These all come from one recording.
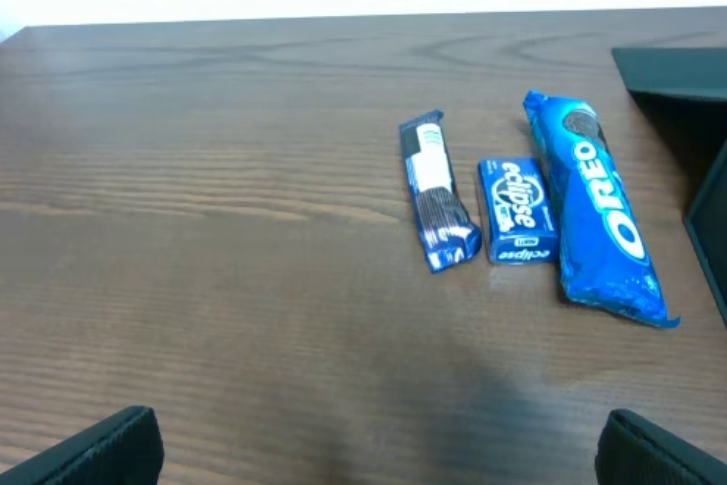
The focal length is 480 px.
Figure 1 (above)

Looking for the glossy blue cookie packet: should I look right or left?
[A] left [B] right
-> [B] right
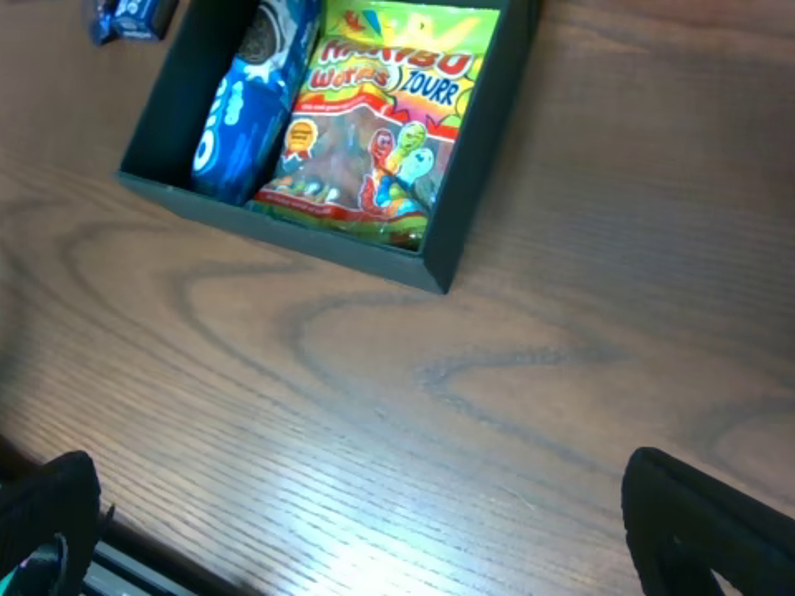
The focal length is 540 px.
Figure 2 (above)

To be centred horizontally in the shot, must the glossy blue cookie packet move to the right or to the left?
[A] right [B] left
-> [A] right
